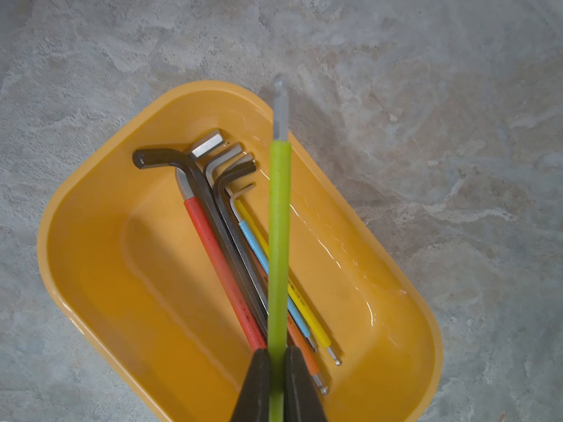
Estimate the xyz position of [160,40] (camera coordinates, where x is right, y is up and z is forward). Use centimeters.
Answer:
(-10.7, 14.0, 21.3)

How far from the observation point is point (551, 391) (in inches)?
9.18

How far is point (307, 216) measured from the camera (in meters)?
0.21

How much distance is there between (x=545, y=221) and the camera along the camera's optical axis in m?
0.24

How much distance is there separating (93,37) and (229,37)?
0.383ft

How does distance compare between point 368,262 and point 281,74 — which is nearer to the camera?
point 368,262

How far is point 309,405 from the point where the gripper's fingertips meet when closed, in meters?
0.03

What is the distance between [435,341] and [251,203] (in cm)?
16.3

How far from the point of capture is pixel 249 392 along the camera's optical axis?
6.5cm

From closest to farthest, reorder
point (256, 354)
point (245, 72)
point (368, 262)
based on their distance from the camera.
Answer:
1. point (256, 354)
2. point (368, 262)
3. point (245, 72)

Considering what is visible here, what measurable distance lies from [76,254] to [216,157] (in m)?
0.12

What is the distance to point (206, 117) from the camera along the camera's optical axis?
171 millimetres

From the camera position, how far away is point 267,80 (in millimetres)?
220

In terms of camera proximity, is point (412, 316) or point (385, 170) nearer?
point (412, 316)

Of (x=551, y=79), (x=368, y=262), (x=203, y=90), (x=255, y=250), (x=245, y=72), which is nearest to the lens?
(x=203, y=90)

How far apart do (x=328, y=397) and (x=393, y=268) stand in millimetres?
129

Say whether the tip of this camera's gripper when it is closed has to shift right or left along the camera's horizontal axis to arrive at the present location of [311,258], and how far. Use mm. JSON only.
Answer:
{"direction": "right", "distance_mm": 28}

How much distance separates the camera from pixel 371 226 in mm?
222

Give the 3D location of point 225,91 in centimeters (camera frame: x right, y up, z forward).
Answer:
(-3.5, 6.8, 14.7)

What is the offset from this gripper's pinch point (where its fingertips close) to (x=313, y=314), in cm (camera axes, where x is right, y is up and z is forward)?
(2.9, -2.9, 10.9)

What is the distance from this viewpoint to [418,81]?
0.23 metres

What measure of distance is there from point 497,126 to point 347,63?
0.520 ft

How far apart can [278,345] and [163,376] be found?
0.11 metres

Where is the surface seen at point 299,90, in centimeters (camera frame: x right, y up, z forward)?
(1.7, 10.3, 22.2)

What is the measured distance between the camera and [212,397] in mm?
175

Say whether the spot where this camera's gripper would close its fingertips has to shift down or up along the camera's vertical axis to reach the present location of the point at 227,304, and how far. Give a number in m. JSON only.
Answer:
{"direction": "down", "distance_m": 0.023}
